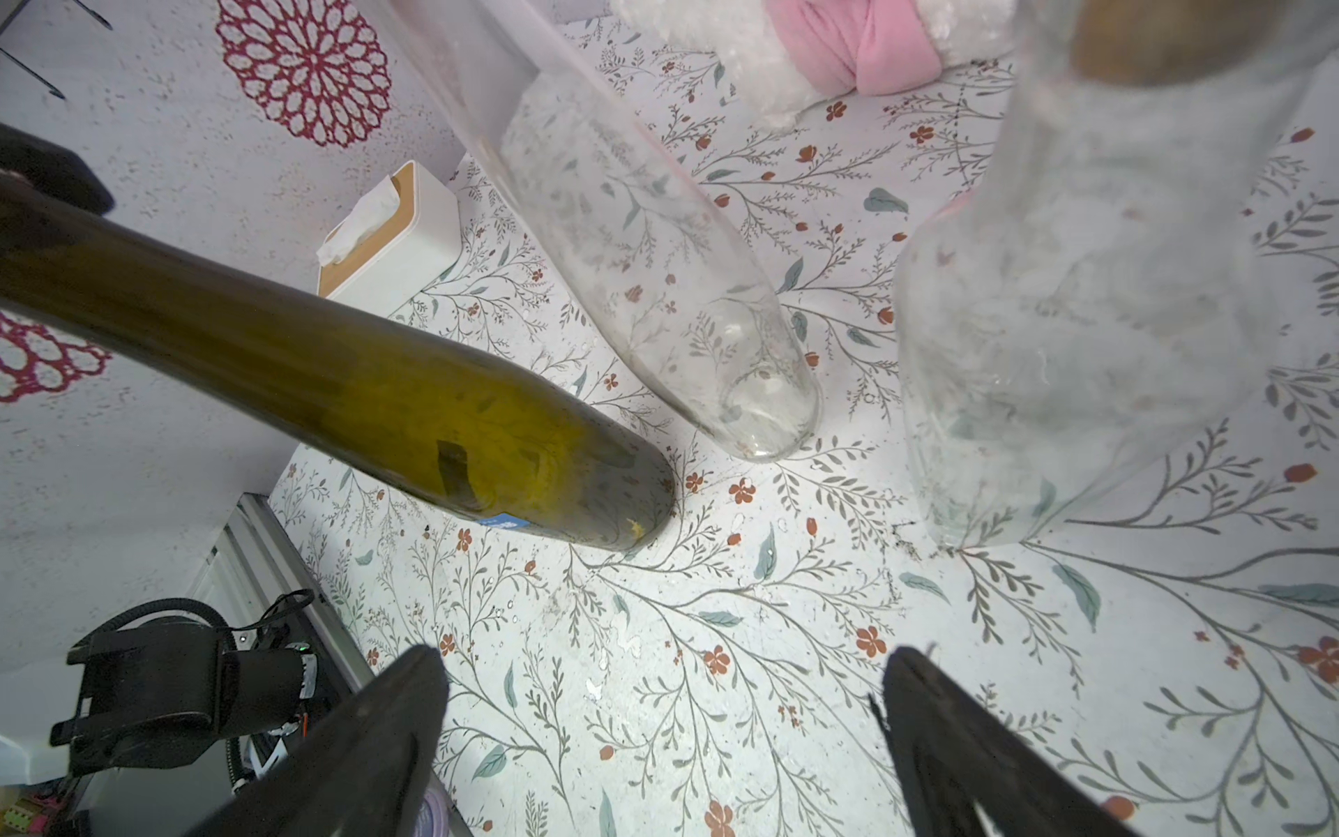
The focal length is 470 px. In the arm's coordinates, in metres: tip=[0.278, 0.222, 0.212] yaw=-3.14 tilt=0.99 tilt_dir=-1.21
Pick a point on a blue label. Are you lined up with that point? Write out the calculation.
Blue label: pixel (513, 521)
Where the gripper would land if lowered vertically: (839, 658)
Error right in the image ≈ -0.114 m
Error up in the image ≈ 0.053 m
Image right, in the arm's axes = (cos(yaw), sin(yaw)) = (cos(-3.14), sin(-3.14)) = (-1.000, -0.002)
Image up, in the arm's axes = (-sin(yaw), cos(yaw)) = (0.002, -1.000)
Move = error right * image right + error up * image up = -0.114 * (-1.000, -0.002) + 0.053 * (0.002, -1.000) = (0.114, -0.053) m
New position = tip + move = (0.278, 0.222) + (0.114, -0.053) = (0.392, 0.169) m
Distance to move = sqrt(0.114^2 + (-0.053)^2) = 0.126 m
Lined up (within 0.02 m)? 0.126 >= 0.02, so no
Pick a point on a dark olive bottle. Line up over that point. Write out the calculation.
Dark olive bottle: pixel (425, 411)
Where the gripper would land if lowered vertically: (839, 658)
Error right in the image ≈ -0.104 m
Error up in the image ≈ 0.079 m
Image right, in the arm's axes = (cos(yaw), sin(yaw)) = (cos(-3.14), sin(-3.14)) = (-1.000, -0.002)
Image up, in the arm's axes = (-sin(yaw), cos(yaw)) = (0.002, -1.000)
Move = error right * image right + error up * image up = -0.104 * (-1.000, -0.002) + 0.079 * (0.002, -1.000) = (0.104, -0.079) m
New position = tip + move = (0.278, 0.222) + (0.104, -0.079) = (0.382, 0.143) m
Distance to move = sqrt(0.104^2 + (-0.079)^2) = 0.131 m
Lined up to begin with (within 0.02 m)? 0.131 >= 0.02, so no
